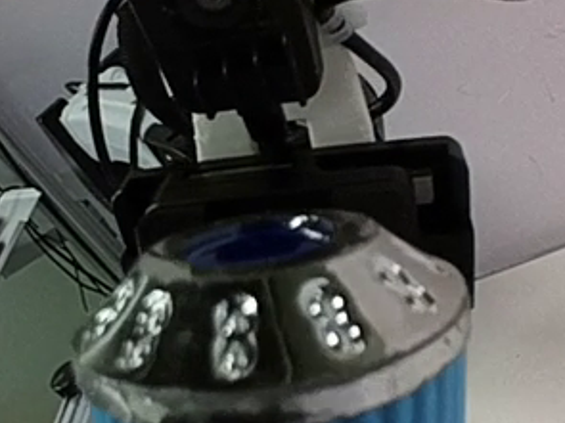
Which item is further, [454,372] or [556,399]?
[556,399]

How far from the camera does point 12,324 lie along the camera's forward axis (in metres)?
1.530

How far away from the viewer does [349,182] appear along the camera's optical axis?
0.168 m

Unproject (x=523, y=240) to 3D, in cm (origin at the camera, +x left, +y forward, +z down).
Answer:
(-29.7, 77.8, 3.1)

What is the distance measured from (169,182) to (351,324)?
5.51 inches

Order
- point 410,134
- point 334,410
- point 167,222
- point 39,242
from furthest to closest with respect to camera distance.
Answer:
point 39,242 → point 410,134 → point 167,222 → point 334,410

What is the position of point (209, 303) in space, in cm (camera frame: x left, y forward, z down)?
(0.6, 5.1, 0.7)

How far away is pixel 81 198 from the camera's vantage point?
81.4 centimetres

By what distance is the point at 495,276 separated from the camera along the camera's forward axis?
775 mm

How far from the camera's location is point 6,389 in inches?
66.34

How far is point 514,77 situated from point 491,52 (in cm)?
3.8

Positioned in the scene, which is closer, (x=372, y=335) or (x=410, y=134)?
(x=372, y=335)

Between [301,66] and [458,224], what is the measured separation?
0.066 m

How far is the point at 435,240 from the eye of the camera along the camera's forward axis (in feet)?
0.615

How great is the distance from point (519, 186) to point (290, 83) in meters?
0.644

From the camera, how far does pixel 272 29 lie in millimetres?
138

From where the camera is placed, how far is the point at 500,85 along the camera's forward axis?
66.5 centimetres

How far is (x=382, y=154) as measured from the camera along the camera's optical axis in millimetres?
181

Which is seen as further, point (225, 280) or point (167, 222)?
point (167, 222)

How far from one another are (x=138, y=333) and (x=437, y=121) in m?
0.680

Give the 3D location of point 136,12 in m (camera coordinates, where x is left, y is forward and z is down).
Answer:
(0.030, 0.134, -0.043)

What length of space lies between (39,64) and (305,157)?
0.603 m

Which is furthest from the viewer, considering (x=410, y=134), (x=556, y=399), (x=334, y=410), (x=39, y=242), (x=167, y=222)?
(x=39, y=242)
